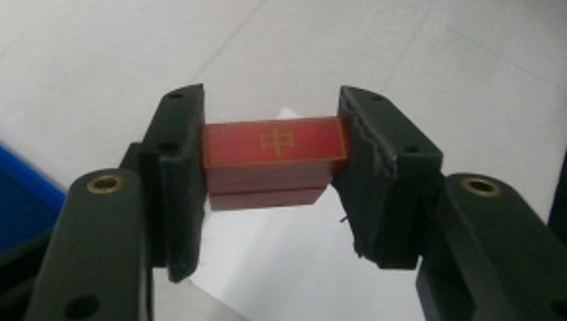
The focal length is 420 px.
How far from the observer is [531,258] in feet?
0.213

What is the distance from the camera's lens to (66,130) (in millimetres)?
200

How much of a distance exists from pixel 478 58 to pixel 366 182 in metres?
0.223

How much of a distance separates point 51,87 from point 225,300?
141mm

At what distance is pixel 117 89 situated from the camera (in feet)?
0.710

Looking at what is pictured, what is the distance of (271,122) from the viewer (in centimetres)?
10.4

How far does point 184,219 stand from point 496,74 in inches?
10.02

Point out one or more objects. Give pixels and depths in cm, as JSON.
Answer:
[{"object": "small red block", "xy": [273, 149], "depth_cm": 10.1}]

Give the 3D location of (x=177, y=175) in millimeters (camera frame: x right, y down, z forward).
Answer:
(-20, 3, 79)

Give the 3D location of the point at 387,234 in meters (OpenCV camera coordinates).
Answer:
(0.021, 0.015, 0.090)

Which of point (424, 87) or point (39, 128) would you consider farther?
point (424, 87)

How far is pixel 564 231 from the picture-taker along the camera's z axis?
231 millimetres

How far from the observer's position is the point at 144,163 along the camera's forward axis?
80 mm

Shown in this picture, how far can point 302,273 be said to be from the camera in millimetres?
194

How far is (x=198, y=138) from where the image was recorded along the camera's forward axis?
0.095m

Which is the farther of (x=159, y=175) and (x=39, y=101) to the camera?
(x=39, y=101)

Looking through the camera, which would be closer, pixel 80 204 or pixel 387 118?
pixel 80 204

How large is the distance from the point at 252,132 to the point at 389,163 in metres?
0.034
